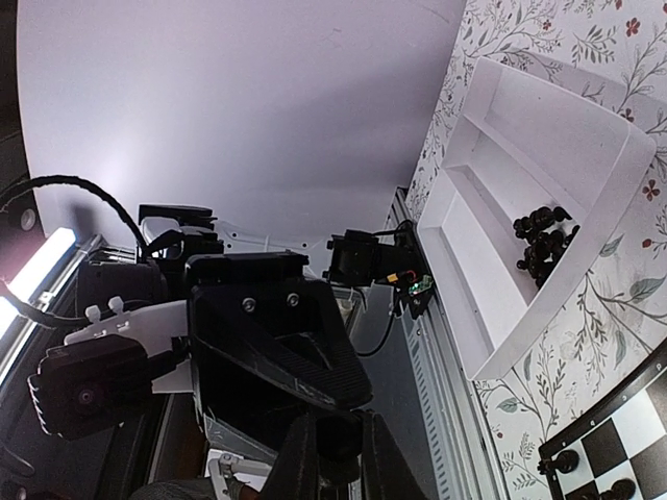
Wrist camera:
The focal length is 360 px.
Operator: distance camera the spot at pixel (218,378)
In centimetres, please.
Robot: around 15.5 cm
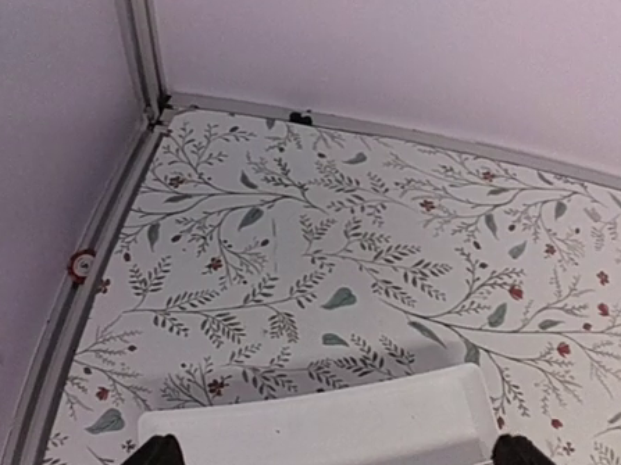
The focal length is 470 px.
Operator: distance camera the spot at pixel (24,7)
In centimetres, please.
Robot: around 29.1 cm
